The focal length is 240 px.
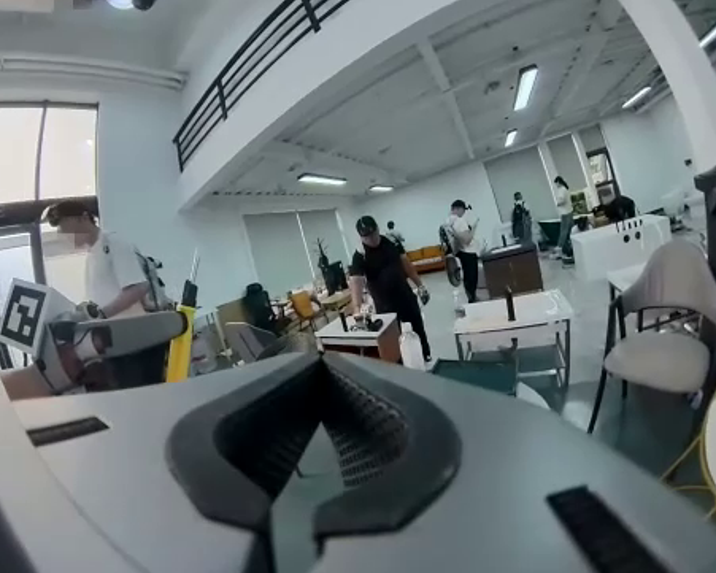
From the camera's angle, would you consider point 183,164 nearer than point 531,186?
Yes

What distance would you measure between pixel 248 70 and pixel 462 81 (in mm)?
2339

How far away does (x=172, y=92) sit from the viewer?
2.608 m

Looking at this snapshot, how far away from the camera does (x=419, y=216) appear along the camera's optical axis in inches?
211.90

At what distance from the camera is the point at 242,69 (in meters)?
1.783

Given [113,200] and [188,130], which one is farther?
[188,130]

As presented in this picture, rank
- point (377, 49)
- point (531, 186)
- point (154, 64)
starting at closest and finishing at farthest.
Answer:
point (377, 49), point (154, 64), point (531, 186)

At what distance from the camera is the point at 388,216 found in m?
5.572

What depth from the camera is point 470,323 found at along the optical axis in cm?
150.3

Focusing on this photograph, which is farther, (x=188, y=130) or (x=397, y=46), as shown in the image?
(x=188, y=130)

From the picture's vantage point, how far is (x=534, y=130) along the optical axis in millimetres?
3873

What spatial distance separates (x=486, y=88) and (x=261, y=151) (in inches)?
101.00

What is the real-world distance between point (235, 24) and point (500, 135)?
16.599 ft

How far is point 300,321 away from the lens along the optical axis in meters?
4.723

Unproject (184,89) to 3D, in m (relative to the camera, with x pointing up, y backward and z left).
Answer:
(3.251, -2.551, 2.929)

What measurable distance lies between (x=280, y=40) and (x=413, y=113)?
186.1 centimetres

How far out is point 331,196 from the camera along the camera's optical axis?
5.542 metres

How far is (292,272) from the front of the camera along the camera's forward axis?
5220 mm

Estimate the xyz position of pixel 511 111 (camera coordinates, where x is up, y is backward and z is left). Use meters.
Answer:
(2.772, -3.073, -2.741)

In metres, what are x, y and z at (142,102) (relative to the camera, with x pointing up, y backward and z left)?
(2.901, -2.246, 3.575)

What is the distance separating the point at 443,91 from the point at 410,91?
0.393 metres

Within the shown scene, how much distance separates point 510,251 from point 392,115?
2.379 metres

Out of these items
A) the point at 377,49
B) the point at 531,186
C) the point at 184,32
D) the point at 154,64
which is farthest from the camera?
the point at 531,186
